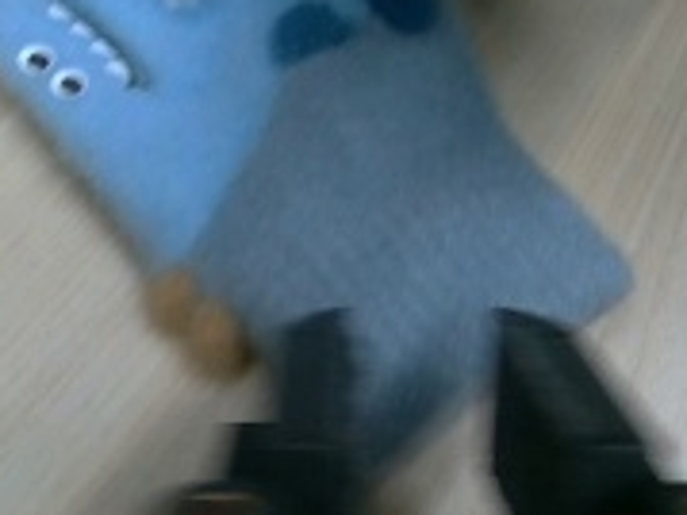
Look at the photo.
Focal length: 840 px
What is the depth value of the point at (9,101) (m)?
0.14 m or so.
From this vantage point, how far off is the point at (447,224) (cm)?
12 cm, roughly.
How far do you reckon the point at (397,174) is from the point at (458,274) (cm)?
2 cm
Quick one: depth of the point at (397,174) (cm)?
The point at (397,174) sits about 12 cm away.
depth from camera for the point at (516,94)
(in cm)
I'd say 16 cm.
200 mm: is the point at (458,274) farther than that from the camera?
No.
